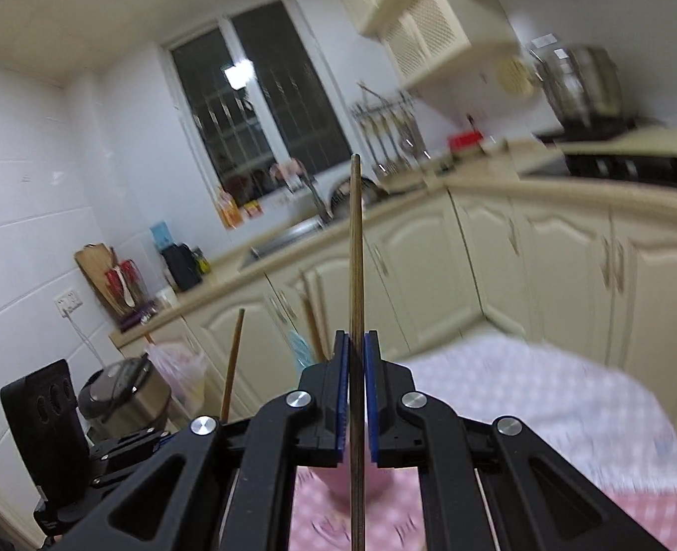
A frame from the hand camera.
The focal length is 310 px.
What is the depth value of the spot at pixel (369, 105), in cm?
Approximately 162.4cm.
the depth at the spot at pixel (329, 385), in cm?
Approximately 8.8cm.
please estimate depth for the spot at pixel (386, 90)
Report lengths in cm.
Approximately 161.3cm.
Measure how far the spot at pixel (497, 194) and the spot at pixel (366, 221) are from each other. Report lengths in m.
Approximately 0.532m.
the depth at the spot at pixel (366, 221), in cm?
Approximately 123.9cm.
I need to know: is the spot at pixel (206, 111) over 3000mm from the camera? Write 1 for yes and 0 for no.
0
